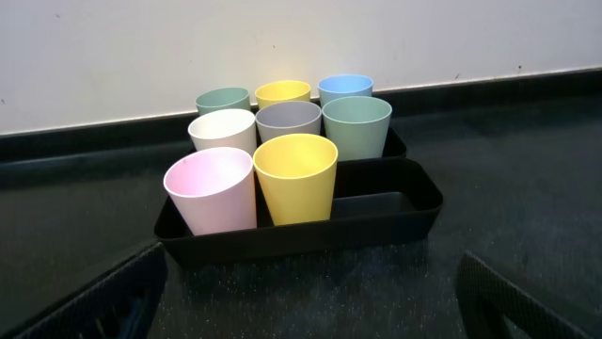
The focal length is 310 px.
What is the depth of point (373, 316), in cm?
22.4
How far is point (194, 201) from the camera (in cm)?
23.0
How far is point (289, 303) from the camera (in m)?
0.24
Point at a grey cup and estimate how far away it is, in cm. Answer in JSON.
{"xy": [292, 117], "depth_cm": 36.4}
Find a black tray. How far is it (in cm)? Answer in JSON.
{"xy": [388, 201], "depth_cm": 32.7}
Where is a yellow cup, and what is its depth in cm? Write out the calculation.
Pixel: (295, 158)
Opposite edges: (292, 134), (303, 222)
Apparent size = sqrt((303 - 292)**2 + (222 - 134)**2) = 89 px
Actual size ~ 8.1 cm
Distance = focal length * actual size / apparent size = 310 * 8.1 / 89 = 28.2 cm
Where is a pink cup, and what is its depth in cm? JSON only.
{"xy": [208, 180], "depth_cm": 28.3}
